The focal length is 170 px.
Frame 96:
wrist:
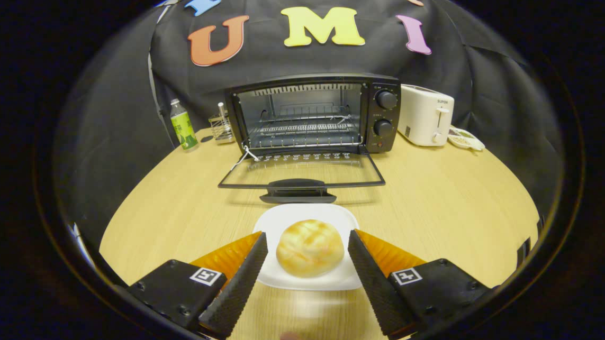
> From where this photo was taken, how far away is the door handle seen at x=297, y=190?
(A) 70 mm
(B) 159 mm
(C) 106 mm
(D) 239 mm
(D)
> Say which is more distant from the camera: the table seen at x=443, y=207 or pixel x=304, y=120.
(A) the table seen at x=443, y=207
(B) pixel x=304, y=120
(B)
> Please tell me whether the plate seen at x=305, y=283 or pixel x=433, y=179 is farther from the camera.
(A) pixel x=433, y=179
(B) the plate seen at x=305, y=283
(A)
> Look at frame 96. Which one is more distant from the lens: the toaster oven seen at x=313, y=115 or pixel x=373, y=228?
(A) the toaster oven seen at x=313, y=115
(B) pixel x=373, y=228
(A)
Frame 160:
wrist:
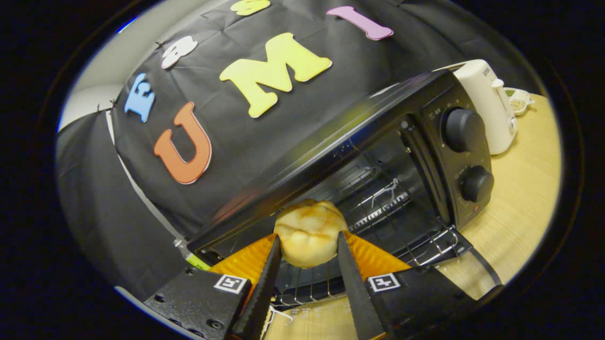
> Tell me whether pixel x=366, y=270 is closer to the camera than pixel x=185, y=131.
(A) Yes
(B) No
(A)
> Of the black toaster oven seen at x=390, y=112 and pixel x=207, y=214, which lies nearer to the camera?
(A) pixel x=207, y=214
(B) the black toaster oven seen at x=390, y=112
(B)
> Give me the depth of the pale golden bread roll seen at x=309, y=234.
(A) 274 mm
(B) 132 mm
(B)
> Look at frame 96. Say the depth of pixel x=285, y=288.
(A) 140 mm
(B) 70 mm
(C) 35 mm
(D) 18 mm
(A)
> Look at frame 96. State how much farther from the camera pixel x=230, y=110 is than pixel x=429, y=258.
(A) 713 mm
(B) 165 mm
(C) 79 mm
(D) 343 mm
(B)
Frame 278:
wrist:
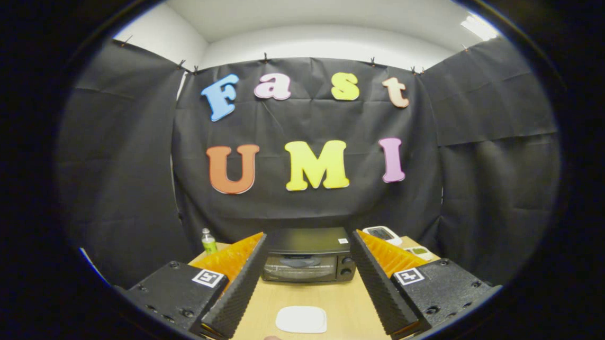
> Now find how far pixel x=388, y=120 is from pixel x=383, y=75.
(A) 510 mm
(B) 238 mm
(A)
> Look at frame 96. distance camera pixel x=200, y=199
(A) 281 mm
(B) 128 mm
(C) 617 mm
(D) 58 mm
(A)
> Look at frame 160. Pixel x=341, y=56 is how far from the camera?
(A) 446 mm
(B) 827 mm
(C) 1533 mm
(A)
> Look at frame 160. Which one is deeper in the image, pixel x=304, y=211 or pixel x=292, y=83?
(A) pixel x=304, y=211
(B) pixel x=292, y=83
(B)
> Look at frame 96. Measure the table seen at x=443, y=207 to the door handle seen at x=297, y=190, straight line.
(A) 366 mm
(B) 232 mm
(B)
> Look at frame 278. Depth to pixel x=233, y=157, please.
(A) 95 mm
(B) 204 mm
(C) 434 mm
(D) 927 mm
(D)
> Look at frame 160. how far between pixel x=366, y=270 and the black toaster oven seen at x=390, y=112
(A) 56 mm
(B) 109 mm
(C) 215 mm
(B)
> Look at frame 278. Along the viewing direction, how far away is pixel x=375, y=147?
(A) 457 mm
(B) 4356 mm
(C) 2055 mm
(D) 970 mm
(D)
